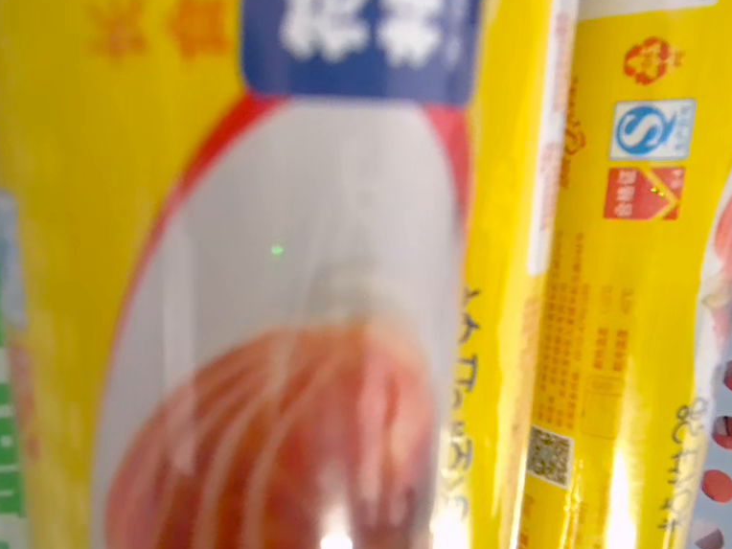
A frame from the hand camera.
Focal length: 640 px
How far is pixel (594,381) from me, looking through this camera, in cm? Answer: About 13.4 centimeters
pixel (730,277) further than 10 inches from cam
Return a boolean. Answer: False
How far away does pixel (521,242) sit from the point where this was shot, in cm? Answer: About 10.5 centimeters
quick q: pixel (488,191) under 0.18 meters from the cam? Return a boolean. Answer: True
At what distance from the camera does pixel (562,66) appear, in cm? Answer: About 10.7 centimeters
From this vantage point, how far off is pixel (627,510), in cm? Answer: About 13.8 centimeters
